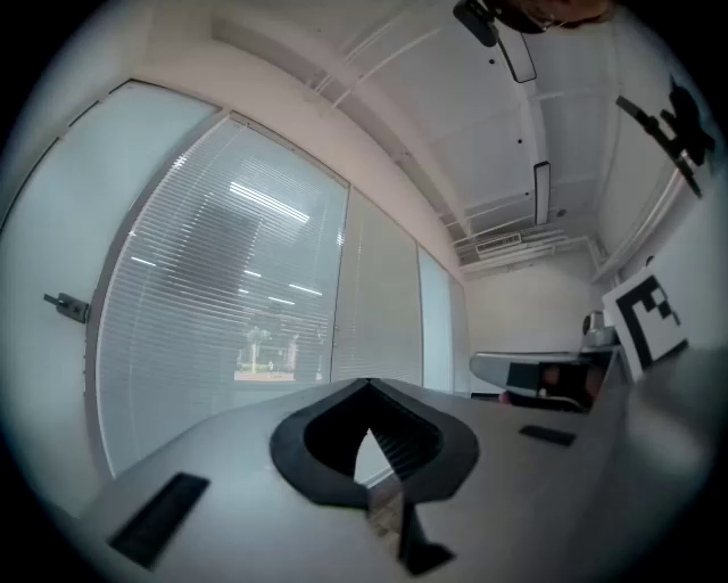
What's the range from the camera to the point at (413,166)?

About 2.27 m.

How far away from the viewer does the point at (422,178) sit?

About 2.43 m.

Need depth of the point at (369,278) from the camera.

About 1.36 m.

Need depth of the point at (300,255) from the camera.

About 0.96 m.

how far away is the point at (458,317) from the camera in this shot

About 2.94 m.

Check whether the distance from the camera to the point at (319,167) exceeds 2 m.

No.

